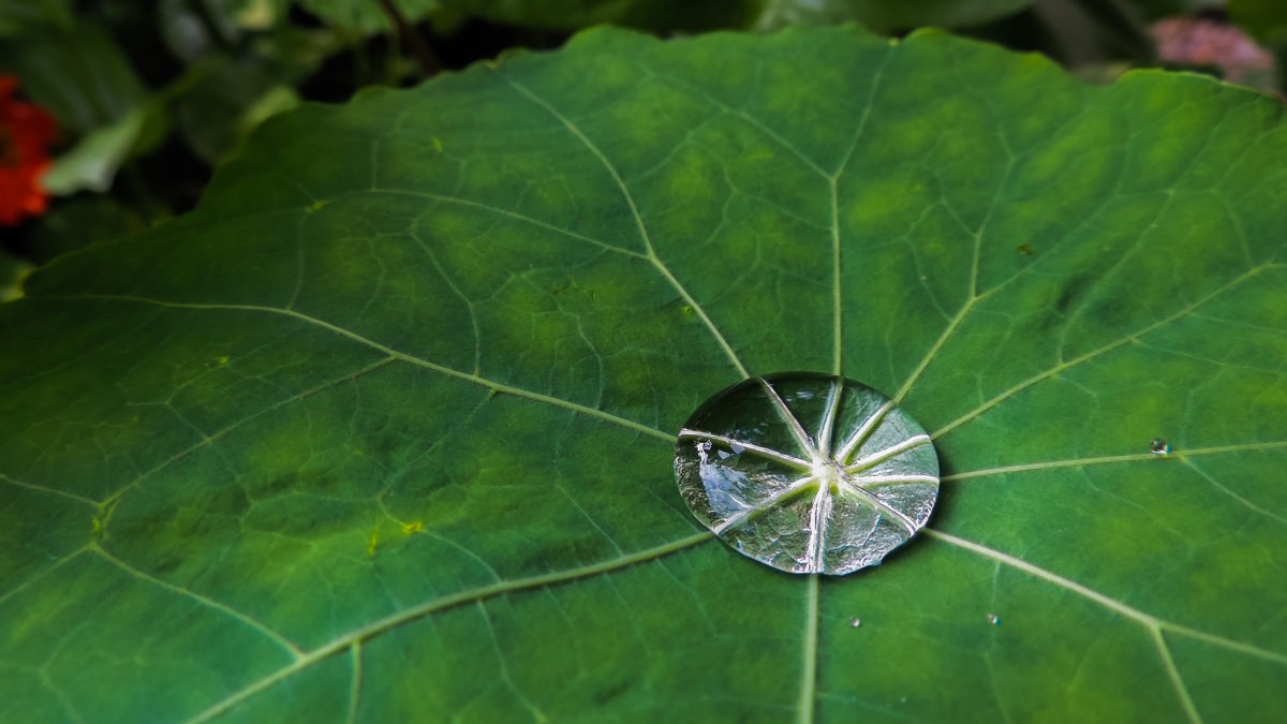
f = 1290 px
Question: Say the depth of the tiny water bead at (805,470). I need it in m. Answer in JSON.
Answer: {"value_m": 0.082}

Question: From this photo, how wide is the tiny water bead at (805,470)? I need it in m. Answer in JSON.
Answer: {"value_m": 0.012}

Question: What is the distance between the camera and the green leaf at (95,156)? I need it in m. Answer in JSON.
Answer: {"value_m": 0.116}

